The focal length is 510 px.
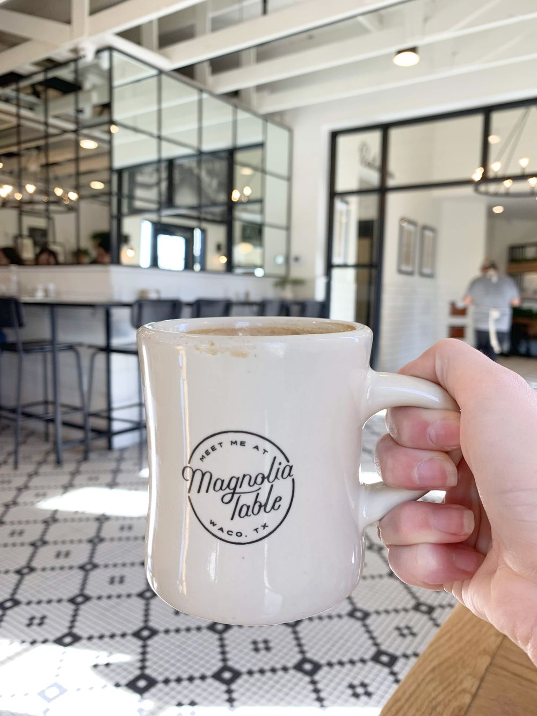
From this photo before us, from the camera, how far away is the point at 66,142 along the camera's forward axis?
4578 mm

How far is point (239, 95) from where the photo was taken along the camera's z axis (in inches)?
242

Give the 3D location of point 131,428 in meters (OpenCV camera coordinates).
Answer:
(-0.96, 0.49, 3.60)

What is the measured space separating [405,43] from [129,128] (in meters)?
2.42

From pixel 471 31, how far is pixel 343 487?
4658 mm

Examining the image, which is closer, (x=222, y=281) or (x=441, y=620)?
(x=441, y=620)

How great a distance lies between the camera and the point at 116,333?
153 inches

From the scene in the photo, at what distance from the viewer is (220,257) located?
5.77 m

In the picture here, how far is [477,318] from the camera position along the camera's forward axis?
19.6 ft

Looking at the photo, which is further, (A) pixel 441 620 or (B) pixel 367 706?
(A) pixel 441 620

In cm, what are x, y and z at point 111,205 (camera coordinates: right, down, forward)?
(-133, -129, 435)

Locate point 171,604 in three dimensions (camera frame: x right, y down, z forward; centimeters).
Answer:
(-9, 22, 46)

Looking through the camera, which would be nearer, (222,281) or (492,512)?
(492,512)

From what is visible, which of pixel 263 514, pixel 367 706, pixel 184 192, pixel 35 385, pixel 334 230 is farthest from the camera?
pixel 334 230

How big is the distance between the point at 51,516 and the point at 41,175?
3.70 m

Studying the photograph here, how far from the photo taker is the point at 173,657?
5.09ft

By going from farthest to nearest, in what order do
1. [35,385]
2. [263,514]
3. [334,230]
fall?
1. [334,230]
2. [35,385]
3. [263,514]

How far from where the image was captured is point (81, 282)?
4.33 meters

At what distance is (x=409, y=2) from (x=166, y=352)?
4613 millimetres

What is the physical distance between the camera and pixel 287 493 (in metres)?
0.41

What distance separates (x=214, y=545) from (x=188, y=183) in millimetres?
5356

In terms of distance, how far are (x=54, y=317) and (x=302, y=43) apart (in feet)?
13.9

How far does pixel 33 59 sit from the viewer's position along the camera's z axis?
4516 millimetres
